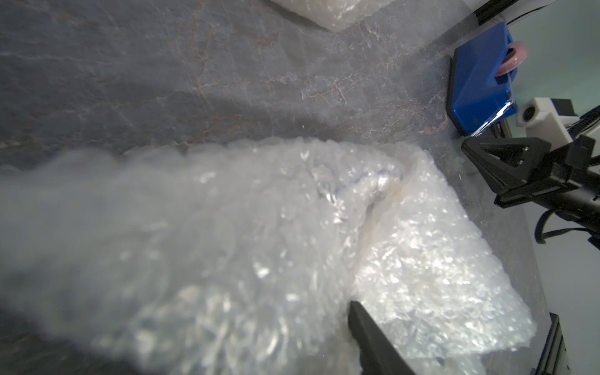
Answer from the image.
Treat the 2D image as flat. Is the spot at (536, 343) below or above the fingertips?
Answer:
below
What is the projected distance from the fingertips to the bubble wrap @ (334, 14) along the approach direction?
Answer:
~8.8 centimetres
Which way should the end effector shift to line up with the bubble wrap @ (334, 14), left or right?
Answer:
right
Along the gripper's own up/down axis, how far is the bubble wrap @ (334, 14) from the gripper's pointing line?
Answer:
11.7 centimetres up
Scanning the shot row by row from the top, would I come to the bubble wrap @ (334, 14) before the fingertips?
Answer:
yes
